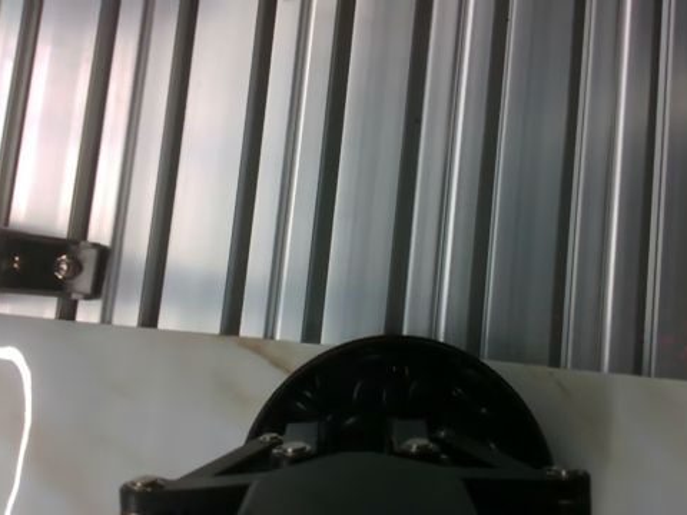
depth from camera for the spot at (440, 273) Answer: Its depth is about 316 millimetres.
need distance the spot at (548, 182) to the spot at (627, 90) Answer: Roughly 62 millimetres.
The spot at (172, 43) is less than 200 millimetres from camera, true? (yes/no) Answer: No
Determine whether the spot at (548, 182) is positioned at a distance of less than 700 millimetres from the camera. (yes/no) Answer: Yes
